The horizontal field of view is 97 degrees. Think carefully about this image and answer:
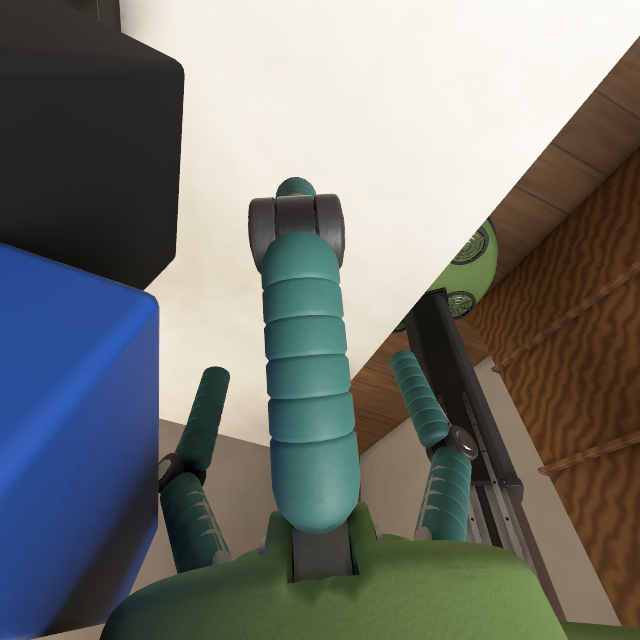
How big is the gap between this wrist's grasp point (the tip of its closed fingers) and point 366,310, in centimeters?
33.3

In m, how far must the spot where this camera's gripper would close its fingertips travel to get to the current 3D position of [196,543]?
0.087

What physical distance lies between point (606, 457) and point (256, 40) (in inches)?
42.14

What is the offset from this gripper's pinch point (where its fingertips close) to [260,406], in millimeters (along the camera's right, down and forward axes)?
(-140, 210, 551)

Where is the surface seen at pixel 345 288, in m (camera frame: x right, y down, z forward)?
(0.039, -0.049, 0.430)

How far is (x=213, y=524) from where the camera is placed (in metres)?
0.089

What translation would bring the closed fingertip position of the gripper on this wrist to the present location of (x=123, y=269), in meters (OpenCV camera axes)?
(-0.037, -0.013, -0.071)

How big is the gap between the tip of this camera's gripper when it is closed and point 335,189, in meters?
0.260

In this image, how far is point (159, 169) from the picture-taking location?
0.061m

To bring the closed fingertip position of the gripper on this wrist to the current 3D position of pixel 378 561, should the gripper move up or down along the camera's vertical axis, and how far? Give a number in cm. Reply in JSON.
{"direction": "down", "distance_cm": 2.8}

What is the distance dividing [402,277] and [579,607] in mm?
1270

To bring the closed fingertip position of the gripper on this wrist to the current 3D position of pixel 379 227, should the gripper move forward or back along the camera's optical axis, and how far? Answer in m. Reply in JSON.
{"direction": "forward", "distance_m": 0.230}

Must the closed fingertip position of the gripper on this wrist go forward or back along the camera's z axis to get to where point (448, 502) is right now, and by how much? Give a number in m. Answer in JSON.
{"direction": "back", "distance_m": 0.044}

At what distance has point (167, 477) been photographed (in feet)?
0.340

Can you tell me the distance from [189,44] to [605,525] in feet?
3.788

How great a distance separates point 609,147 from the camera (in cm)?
88.0

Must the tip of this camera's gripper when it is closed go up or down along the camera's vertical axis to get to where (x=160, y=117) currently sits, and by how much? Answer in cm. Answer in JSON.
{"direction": "up", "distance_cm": 4.2}

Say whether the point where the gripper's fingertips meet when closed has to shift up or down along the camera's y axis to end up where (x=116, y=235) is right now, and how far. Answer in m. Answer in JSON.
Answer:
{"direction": "up", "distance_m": 0.019}

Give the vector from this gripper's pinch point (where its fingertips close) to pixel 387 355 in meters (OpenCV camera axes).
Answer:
(0.395, 0.203, 1.474)

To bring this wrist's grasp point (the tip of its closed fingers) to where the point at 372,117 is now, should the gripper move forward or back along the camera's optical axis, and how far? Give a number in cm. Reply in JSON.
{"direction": "forward", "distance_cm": 15.4}
